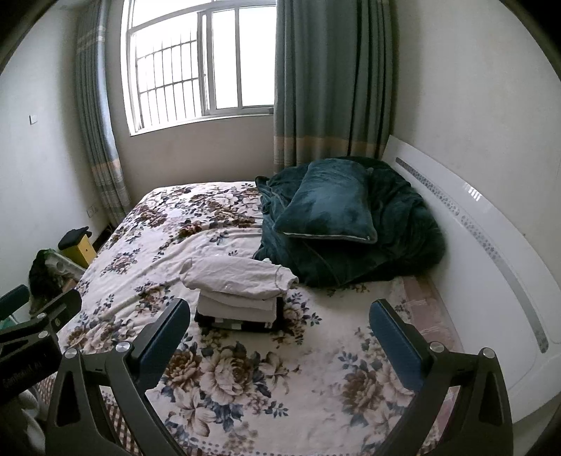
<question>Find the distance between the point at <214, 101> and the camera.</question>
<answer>149.5cm</answer>
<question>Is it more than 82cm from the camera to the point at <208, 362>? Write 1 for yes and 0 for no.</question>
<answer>0</answer>
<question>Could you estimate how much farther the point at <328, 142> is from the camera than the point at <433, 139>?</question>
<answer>61.3cm</answer>
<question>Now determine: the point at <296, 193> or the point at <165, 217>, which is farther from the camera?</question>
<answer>the point at <165, 217></answer>
